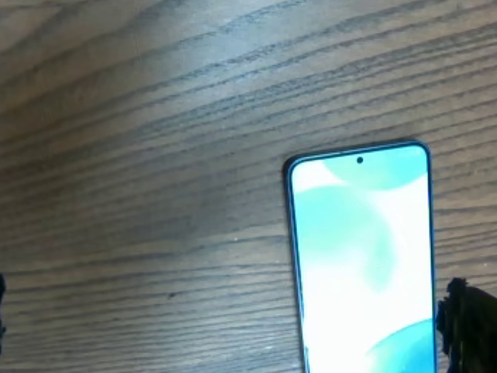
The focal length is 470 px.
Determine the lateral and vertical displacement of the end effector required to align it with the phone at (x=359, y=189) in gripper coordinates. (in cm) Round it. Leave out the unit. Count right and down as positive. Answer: (+7, +5)
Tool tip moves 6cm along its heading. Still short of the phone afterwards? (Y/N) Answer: Y.
